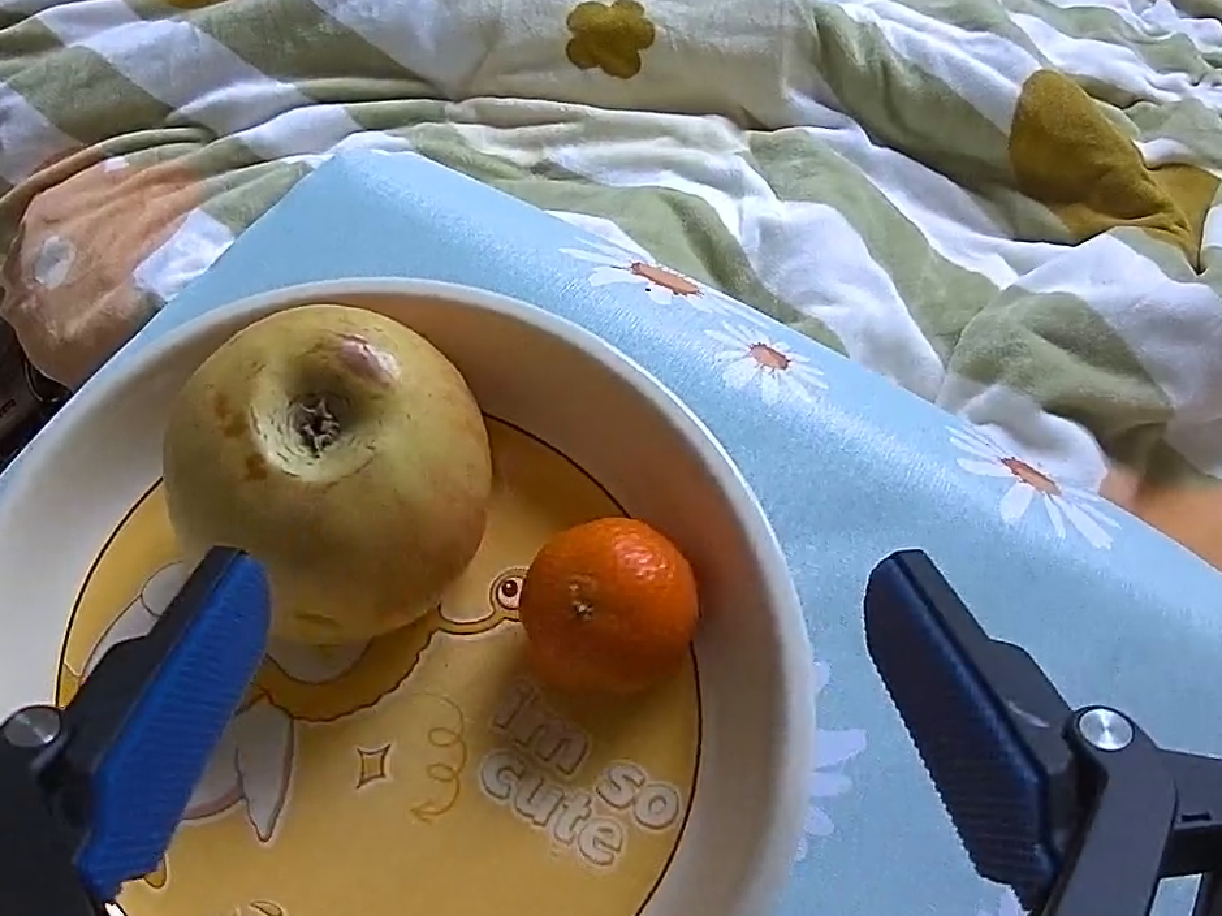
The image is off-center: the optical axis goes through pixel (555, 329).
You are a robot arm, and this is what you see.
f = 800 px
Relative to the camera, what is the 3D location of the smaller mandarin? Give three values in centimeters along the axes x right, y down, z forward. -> 0.9, 4.7, 14.6
